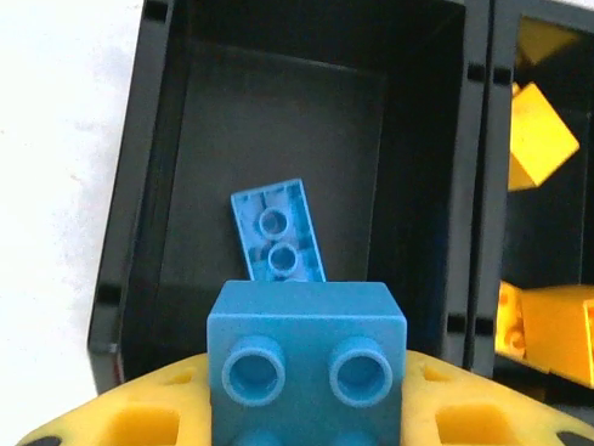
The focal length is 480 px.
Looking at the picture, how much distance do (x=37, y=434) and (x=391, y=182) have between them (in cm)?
17.9

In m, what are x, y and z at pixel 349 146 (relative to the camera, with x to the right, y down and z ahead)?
(0.026, -0.038, 0.237)

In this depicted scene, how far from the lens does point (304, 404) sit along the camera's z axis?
0.073m

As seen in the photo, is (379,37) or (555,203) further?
(555,203)

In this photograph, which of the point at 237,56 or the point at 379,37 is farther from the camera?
the point at 237,56

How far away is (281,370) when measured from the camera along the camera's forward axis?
0.069m

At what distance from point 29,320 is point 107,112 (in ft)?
0.324

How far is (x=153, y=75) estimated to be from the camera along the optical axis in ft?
0.483

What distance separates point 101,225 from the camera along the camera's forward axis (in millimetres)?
217

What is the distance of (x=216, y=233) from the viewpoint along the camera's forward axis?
224 mm

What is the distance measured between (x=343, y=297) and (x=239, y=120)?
165 millimetres

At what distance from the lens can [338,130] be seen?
23.6 cm

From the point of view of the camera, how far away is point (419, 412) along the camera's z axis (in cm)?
6.9

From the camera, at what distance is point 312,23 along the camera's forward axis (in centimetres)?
19.6

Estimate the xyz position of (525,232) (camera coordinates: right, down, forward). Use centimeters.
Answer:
(12.2, 0.5, 25.3)

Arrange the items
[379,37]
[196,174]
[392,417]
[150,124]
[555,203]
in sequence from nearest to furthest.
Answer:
[392,417] → [150,124] → [379,37] → [196,174] → [555,203]

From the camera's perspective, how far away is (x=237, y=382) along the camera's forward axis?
0.072 metres

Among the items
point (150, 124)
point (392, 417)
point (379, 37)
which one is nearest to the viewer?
point (392, 417)

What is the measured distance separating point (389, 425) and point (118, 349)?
99mm

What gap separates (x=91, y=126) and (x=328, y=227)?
0.120m

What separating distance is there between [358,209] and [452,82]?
8.3 centimetres

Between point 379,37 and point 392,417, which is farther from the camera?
point 379,37

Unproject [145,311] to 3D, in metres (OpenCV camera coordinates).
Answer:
(-0.059, 0.034, 0.188)
